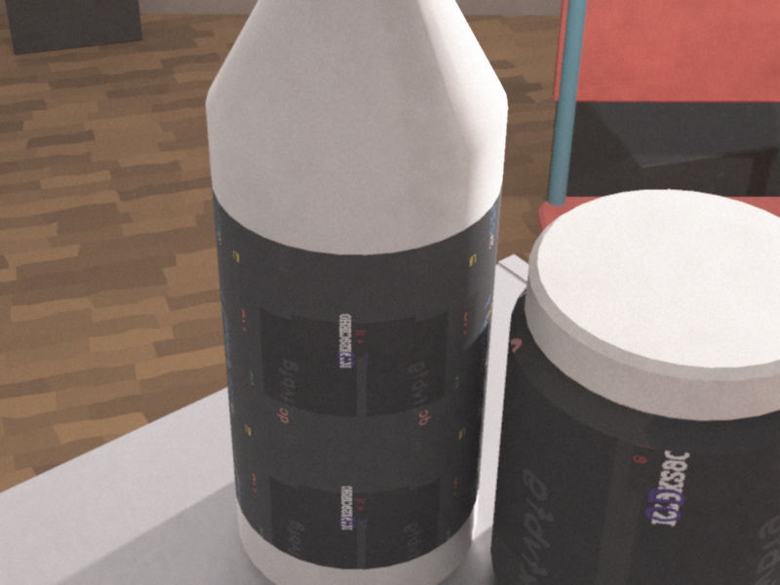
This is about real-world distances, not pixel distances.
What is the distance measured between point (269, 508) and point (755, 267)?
0.136 m

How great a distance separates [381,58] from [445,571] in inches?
6.07

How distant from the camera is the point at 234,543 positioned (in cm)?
37.4

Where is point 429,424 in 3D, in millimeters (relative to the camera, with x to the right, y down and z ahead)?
(10, 32, 324)

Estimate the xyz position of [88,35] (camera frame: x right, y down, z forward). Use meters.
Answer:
(-0.803, -0.684, 3.552)

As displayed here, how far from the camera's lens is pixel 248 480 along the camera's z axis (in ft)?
1.144

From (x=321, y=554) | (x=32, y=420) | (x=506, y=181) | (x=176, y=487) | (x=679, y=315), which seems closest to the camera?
(x=679, y=315)

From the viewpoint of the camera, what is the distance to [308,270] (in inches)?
11.49

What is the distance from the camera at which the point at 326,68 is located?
0.274m

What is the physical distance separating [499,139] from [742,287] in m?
0.064

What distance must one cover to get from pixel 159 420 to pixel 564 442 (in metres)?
0.171

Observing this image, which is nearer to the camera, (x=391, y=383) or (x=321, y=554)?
(x=391, y=383)

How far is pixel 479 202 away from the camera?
0.296 meters

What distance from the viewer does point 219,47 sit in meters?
3.583

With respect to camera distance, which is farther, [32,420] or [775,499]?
[32,420]

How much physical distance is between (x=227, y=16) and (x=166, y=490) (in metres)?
3.471

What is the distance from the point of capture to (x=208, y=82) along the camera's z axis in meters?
3.424

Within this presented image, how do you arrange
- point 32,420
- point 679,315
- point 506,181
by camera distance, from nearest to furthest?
point 679,315
point 32,420
point 506,181

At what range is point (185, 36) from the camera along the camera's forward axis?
3.632 meters

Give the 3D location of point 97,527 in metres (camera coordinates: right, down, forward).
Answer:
(-0.083, 0.067, 0.378)

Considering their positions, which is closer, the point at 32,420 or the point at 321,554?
the point at 321,554

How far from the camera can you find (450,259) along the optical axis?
298mm
